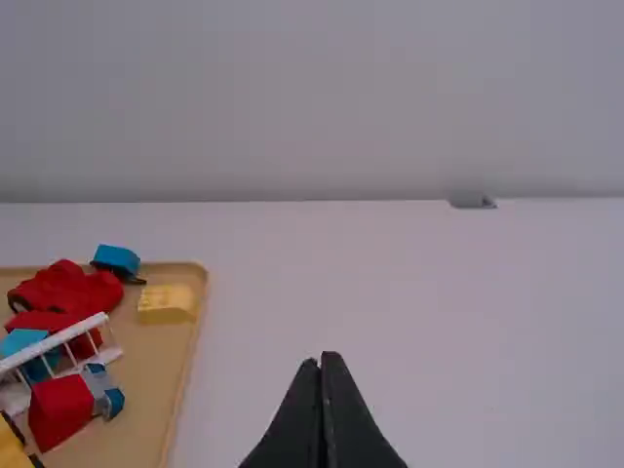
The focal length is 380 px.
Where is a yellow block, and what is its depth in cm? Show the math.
Position in the image: (163, 302)
Edges: (166, 285), (167, 323)
Apparent span = sqrt((167 - 166)^2 + (323 - 285)^2) = 38 px
Physical span: about 3.7 cm
Distance from the camera = focal length * physical span / apparent span = 380 * 3.7 / 38 = 37.0 cm
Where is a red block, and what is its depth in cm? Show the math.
Position in the image: (61, 402)
Edges: (45, 381), (71, 434)
Apparent span = sqrt((71 - 45)^2 + (434 - 381)^2) = 59 px
Physical span: about 4.1 cm
Distance from the camera = focal length * physical span / apparent span = 380 * 4.1 / 59 = 26.4 cm
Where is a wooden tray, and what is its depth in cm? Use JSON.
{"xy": [152, 368], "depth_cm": 31.4}
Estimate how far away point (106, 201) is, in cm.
58.5
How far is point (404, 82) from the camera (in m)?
0.514
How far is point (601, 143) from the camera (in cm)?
57.6
